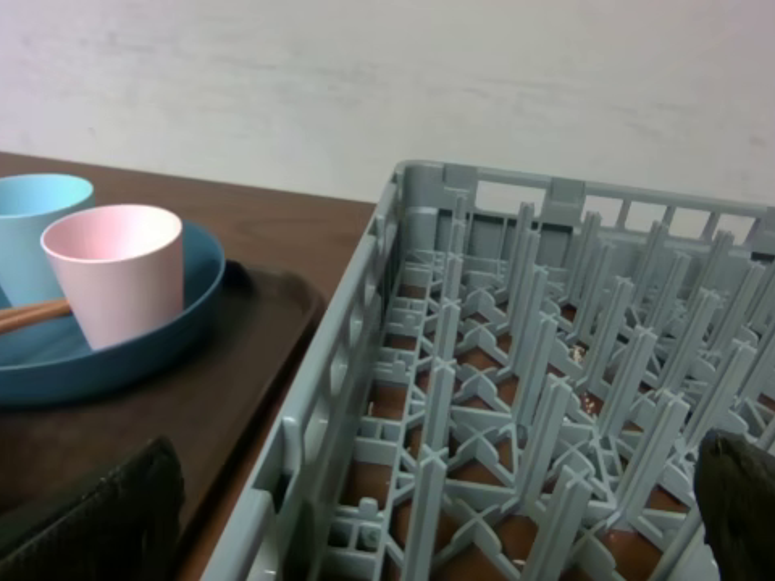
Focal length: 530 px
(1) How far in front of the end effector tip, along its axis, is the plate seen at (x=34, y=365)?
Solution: Around 153 mm.
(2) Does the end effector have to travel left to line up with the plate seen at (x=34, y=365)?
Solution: Yes.
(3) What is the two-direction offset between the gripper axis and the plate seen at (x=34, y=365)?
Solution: 202 mm to the left, 76 mm down.
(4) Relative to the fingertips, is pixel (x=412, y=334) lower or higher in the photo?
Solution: Higher.
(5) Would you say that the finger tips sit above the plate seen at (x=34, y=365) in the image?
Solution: No.
